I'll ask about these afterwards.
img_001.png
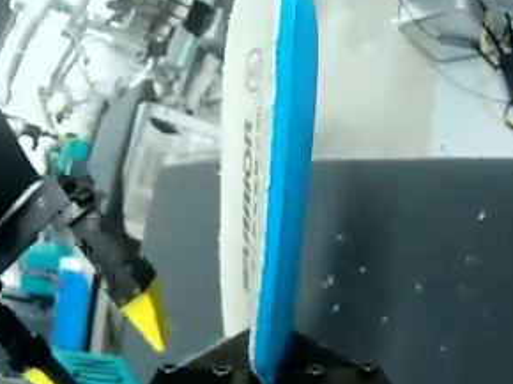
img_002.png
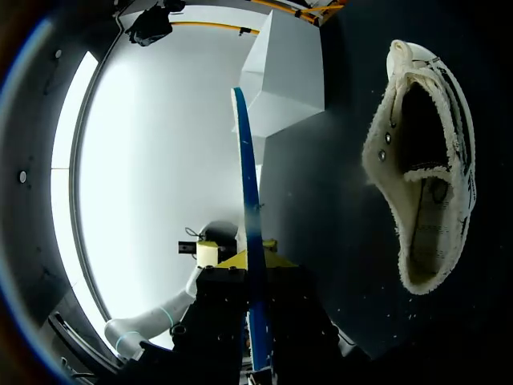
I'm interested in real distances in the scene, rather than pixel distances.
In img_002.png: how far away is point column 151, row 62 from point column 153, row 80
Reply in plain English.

0.14 metres

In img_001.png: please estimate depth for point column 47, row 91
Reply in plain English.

It's roughly 1.81 metres from the lens.

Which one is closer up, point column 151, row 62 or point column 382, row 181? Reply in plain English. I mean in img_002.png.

Point column 382, row 181 is closer.

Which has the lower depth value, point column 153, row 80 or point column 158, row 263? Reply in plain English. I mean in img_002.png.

Point column 153, row 80 is closest.

